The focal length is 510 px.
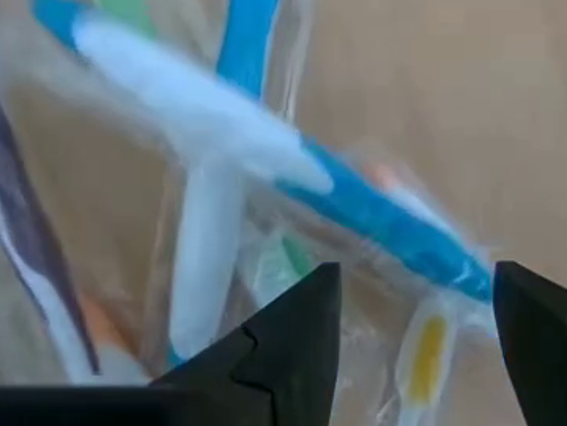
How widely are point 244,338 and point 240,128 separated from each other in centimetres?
5.1

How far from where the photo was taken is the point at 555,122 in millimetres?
141

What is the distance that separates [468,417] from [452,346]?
2.2 cm

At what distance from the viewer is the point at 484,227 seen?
0.14 m

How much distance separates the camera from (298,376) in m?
0.07

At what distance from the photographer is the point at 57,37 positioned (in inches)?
4.85

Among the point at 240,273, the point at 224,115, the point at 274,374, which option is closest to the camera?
the point at 274,374

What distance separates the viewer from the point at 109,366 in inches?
5.10

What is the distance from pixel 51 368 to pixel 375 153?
0.308 feet

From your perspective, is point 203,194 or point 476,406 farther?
point 476,406

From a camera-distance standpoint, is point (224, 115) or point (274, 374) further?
point (224, 115)

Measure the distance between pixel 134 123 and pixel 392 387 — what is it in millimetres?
96

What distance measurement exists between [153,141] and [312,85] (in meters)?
0.04

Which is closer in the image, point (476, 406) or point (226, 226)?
point (226, 226)

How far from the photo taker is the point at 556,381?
0.240 ft

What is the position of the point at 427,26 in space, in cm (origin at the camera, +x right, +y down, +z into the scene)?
(4.0, -5.2, 13.6)

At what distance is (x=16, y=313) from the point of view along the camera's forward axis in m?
0.13

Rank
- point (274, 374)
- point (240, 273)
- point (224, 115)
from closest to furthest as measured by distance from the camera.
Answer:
point (274, 374)
point (224, 115)
point (240, 273)

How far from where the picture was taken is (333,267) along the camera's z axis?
0.10m

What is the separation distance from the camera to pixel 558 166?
0.466 feet

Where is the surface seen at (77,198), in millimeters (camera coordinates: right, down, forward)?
(-47, -4, 127)

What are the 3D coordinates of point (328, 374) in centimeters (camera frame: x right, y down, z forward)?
(0.8, 2.8, 9.0)

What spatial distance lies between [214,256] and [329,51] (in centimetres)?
6.0
